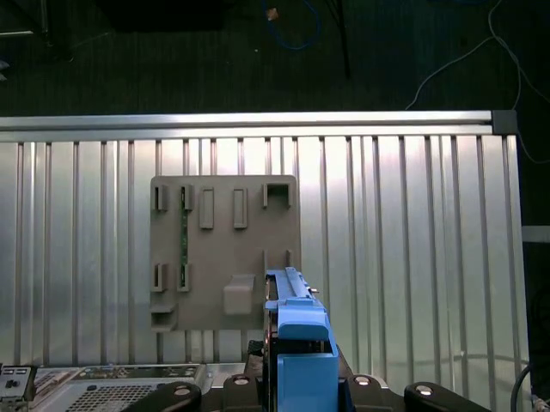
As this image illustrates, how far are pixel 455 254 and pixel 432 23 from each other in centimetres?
126.2

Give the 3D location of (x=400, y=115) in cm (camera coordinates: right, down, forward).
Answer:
(18.7, -14.1, 50.4)

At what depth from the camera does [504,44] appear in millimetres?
1383

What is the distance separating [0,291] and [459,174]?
0.68 metres

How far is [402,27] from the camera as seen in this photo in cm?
136.6

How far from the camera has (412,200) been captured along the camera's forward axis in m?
0.50

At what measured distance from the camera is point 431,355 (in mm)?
490

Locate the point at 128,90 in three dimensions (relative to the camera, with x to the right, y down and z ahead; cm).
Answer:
(-57.2, -46.7, 131.3)

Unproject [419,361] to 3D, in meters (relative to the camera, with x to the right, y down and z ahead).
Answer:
(0.210, 0.220, 0.489)

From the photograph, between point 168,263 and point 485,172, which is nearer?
point 168,263

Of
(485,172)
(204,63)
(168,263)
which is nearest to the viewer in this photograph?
(168,263)

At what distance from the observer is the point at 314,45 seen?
134.6cm

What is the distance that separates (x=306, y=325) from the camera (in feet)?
0.36

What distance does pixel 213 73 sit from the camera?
1327mm

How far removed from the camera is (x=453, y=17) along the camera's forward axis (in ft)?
4.52

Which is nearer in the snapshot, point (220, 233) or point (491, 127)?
point (220, 233)

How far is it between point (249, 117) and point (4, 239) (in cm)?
39.0

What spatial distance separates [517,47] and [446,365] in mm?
1471

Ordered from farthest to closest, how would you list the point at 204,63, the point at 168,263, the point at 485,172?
1. the point at 204,63
2. the point at 485,172
3. the point at 168,263

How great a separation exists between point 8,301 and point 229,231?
327mm

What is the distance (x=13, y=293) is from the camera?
47.4cm

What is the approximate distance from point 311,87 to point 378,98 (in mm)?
270

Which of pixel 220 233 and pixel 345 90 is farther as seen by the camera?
pixel 345 90
